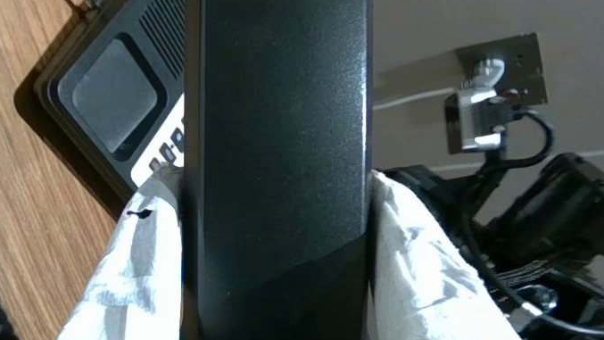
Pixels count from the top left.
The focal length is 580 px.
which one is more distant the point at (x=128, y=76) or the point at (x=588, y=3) Probably the point at (x=588, y=3).
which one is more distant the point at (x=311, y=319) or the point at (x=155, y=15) Probably the point at (x=155, y=15).
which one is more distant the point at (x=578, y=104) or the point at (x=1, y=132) Probably the point at (x=578, y=104).
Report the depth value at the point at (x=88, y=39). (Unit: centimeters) Estimated at 30.7 centimetres.
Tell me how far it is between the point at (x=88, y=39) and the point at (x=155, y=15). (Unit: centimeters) Looks like 5.1 centimetres.
